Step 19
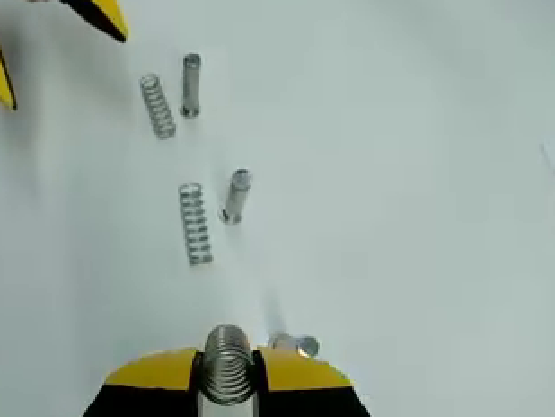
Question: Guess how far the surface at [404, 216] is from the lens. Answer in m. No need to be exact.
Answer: 0.29 meters

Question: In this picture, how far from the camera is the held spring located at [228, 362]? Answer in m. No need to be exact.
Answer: 0.11 meters

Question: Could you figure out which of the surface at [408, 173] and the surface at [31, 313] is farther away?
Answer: the surface at [408, 173]

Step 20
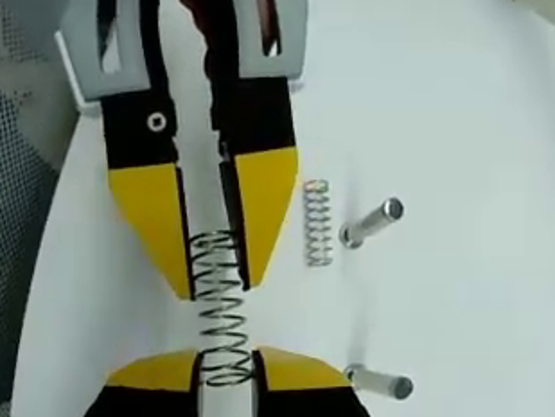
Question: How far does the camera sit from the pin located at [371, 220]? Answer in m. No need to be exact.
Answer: 0.20 meters

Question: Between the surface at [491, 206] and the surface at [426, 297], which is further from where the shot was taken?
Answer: the surface at [491, 206]

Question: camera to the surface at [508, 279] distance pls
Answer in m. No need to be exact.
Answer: 0.26 meters

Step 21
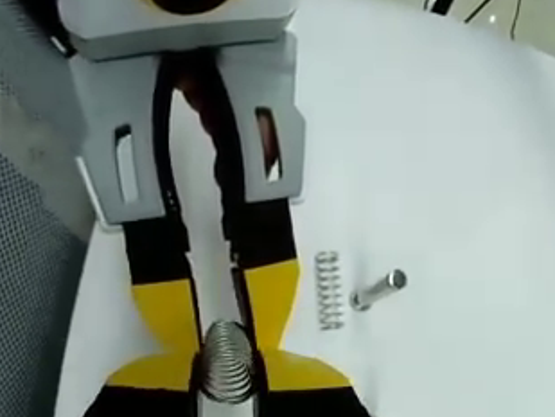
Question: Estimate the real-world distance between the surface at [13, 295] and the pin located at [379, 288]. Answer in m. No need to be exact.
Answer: 0.23 meters

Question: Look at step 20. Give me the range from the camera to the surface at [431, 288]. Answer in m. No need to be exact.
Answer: 0.24 meters

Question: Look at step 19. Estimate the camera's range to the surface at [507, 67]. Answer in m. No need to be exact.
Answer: 0.41 meters

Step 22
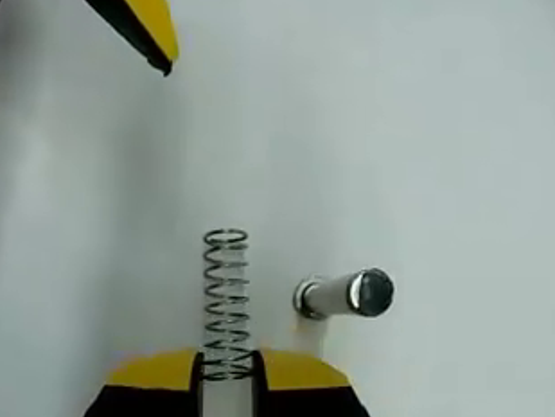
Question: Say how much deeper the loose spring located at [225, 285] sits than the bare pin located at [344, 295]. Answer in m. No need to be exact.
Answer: 0.05 meters

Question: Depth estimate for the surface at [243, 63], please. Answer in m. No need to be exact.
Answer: 0.17 meters

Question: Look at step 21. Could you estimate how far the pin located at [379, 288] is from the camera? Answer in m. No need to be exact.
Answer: 0.21 meters

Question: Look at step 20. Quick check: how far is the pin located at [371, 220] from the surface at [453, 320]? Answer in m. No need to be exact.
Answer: 0.11 meters

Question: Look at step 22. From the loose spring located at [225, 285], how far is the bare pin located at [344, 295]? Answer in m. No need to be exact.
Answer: 0.06 meters

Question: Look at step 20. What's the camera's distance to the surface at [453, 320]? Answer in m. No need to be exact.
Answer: 0.24 meters

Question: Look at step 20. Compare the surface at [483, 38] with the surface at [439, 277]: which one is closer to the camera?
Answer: the surface at [439, 277]

